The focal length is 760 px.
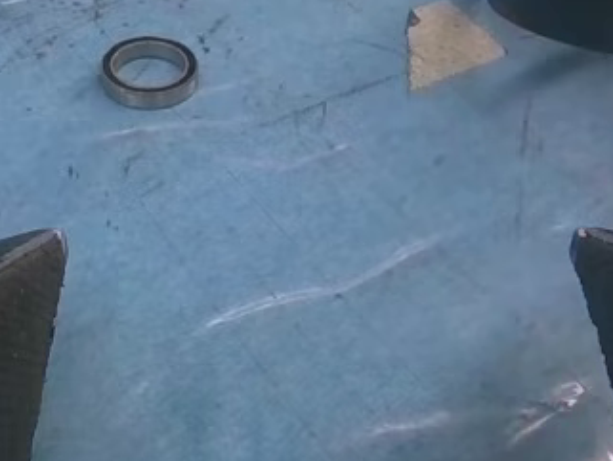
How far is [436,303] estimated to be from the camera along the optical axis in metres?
0.129

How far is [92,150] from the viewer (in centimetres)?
14.3

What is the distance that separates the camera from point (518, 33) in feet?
0.613

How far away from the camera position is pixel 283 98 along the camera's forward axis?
0.528 ft

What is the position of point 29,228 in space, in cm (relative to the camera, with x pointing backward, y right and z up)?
(-13.0, -4.9, 0.0)

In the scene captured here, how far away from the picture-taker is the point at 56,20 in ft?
0.558

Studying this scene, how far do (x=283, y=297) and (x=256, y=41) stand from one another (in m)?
0.073

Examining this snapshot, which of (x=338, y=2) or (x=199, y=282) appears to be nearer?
(x=199, y=282)

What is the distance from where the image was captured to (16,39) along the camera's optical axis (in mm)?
163

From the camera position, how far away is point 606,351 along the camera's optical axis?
9.8 centimetres

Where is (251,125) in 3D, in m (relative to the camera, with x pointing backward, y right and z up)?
(-0.154, -0.012, 0.022)

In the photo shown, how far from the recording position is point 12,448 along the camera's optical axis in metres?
0.083

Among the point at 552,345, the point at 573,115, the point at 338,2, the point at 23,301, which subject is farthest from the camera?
the point at 338,2

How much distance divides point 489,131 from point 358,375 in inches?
2.69

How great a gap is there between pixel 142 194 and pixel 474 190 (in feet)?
0.209

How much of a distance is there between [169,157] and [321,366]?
53mm

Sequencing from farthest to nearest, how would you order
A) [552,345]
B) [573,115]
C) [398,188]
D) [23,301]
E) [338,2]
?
[338,2]
[573,115]
[398,188]
[552,345]
[23,301]

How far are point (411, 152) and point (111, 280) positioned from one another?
0.066m

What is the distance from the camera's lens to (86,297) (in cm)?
12.2

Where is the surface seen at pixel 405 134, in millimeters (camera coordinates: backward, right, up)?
(-157, 20, 20)

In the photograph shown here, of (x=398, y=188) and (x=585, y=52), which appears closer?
(x=398, y=188)

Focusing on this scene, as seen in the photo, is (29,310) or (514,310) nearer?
(29,310)
